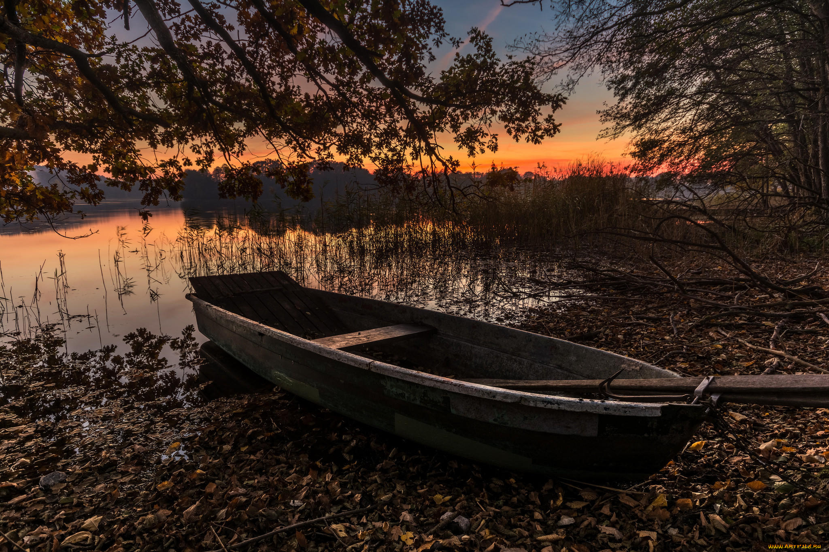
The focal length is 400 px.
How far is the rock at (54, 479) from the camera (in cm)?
302.5
